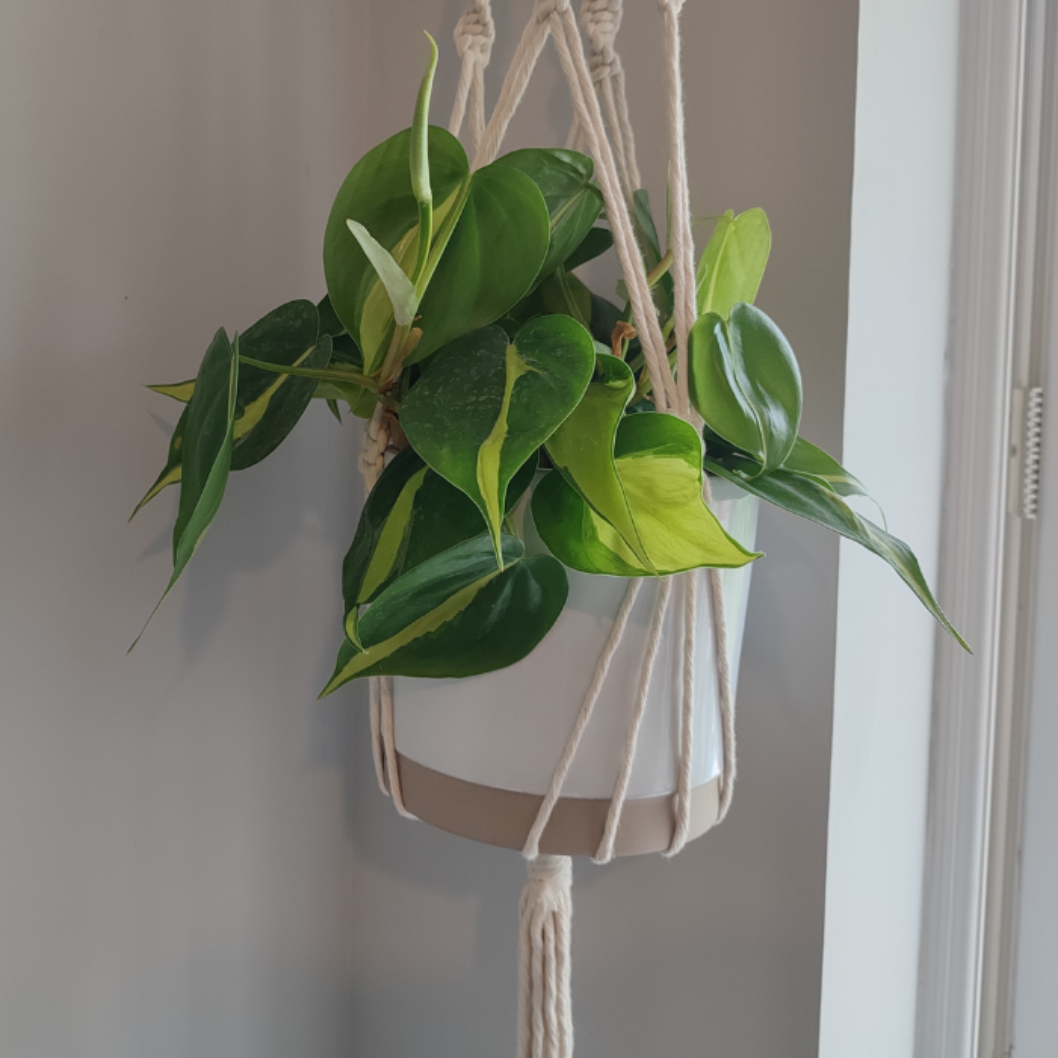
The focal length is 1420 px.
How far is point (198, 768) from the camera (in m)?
0.775
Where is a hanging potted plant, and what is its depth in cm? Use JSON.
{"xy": [534, 476], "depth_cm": 57.8}
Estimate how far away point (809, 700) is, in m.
0.768
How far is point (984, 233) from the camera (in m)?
0.834
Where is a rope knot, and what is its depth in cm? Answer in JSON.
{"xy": [375, 448], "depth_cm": 61.6}
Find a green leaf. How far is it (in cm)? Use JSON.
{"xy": [204, 452], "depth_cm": 55.2}
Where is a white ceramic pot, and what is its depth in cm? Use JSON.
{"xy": [543, 700], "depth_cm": 59.3}
